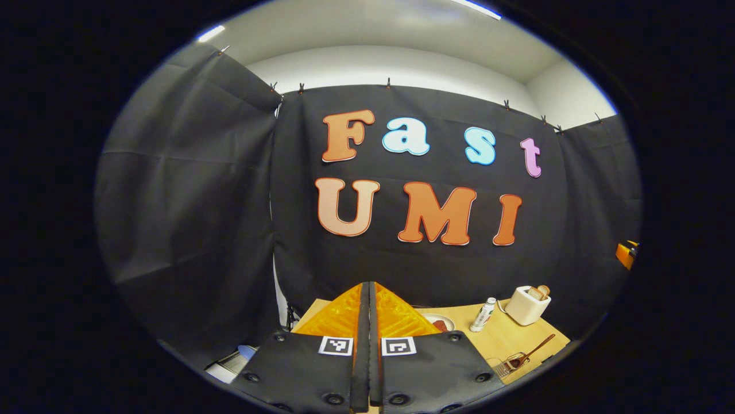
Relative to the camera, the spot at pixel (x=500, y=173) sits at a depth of 74.6 cm.
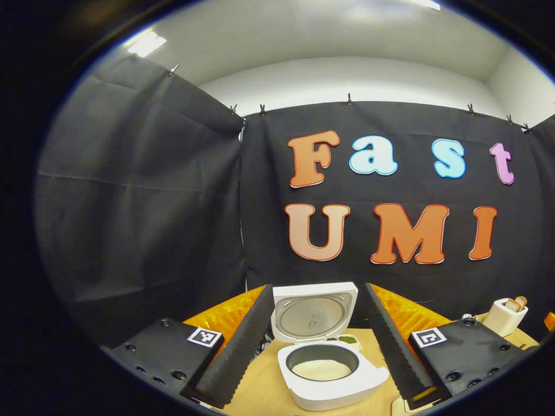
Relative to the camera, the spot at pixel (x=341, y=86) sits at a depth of 95.9 cm.
